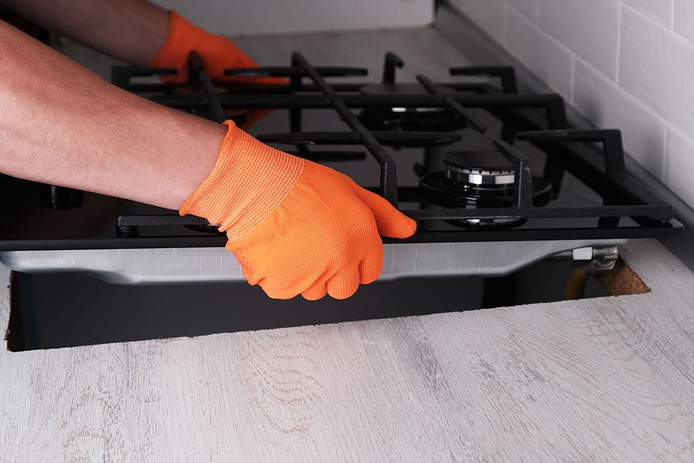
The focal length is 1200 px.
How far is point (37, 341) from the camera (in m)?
1.059
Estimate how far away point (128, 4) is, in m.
1.447
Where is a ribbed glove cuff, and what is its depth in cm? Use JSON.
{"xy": [244, 183], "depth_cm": 98.7}
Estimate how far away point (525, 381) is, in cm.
93.5
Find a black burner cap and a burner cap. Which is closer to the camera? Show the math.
Black burner cap: pixel (400, 89), depth ≈ 139.0 cm
Burner cap: pixel (479, 198), depth ≈ 108.5 cm
Compare the depths: 108.5 < 139.0
Closer to the camera: burner cap
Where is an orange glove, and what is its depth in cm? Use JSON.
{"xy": [294, 221], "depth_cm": 98.7}
